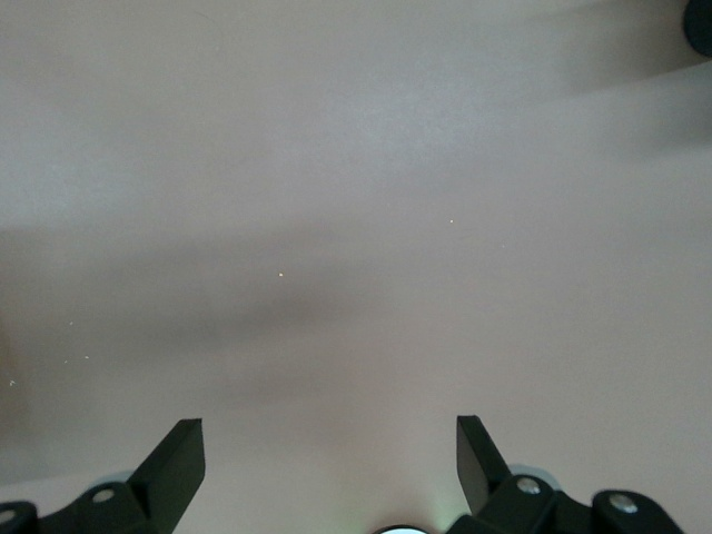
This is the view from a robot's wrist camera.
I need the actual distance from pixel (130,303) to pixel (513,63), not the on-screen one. 60.7 centimeters
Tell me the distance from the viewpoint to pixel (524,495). 10.0 centimeters
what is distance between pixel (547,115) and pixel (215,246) 47.4 centimeters
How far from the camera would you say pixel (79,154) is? 56.0 centimeters
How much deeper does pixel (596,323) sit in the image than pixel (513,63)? 8.1 centimeters
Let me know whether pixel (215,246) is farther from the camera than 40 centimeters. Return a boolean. true
